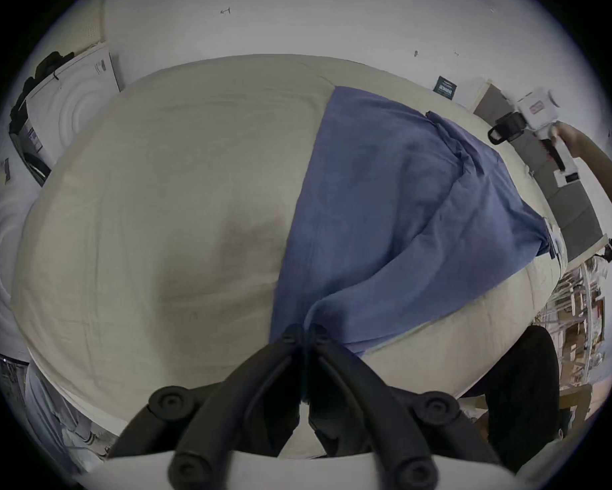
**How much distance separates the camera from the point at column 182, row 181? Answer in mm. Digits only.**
163

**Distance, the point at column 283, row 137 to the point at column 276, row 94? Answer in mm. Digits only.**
145

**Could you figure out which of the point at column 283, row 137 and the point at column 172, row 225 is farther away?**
point at column 283, row 137

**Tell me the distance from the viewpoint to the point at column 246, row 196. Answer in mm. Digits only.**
167

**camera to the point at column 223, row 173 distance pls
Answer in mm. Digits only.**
173

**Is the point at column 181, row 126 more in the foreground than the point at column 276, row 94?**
yes

